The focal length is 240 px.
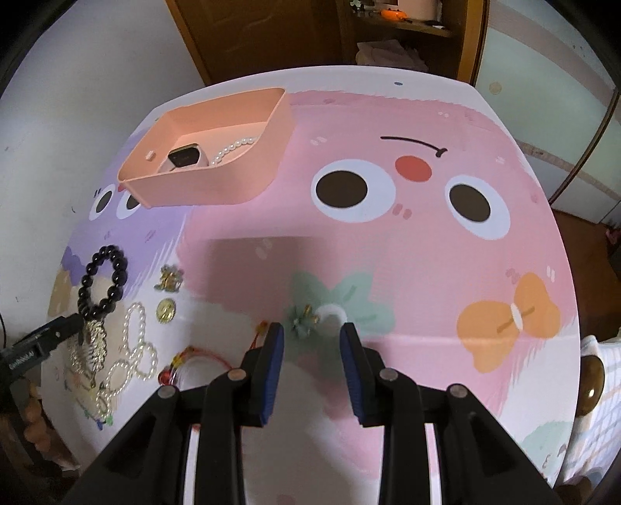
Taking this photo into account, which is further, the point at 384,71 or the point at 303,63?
the point at 303,63

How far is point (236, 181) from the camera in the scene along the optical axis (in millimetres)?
167

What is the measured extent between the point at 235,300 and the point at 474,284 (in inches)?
6.59

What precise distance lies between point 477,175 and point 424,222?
3.64 inches

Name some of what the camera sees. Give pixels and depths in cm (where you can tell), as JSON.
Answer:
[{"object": "small flower-shaped earring", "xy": [302, 320], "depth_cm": 14.5}, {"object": "red cord bracelet", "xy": [193, 363]}, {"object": "pink tray", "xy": [201, 190], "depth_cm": 17.6}, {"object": "watch", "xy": [184, 157], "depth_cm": 21.0}]

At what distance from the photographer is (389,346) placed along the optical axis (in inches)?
5.18

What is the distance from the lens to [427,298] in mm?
139

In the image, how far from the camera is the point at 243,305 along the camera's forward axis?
0.507 ft

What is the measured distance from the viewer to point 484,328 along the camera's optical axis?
0.124 metres

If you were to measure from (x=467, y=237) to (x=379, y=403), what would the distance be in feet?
0.476

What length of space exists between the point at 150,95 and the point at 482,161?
1277 millimetres

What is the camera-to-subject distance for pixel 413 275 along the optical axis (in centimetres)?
14.7

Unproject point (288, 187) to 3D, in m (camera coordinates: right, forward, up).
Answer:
(-0.018, 0.190, 0.067)

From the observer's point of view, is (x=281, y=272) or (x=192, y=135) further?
(x=192, y=135)

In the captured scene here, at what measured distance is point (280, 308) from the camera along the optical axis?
15.0cm

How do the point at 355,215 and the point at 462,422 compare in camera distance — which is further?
the point at 355,215

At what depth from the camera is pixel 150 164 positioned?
0.224 meters

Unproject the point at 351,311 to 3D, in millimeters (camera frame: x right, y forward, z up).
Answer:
(25, 143, -27)
